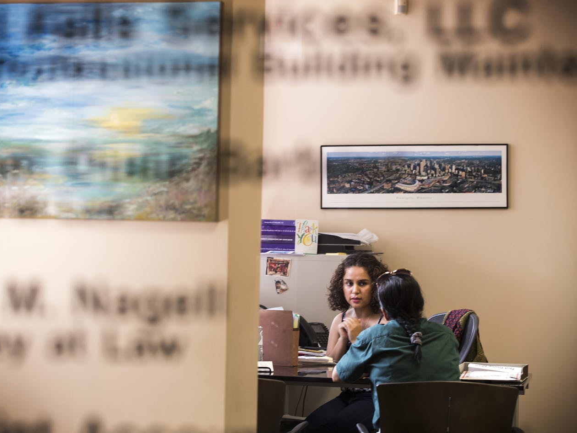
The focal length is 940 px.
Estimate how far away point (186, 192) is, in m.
2.19
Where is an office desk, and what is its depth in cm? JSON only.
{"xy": [325, 380], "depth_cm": 425.4}
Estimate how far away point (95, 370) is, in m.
2.20
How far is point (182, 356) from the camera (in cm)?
220.0
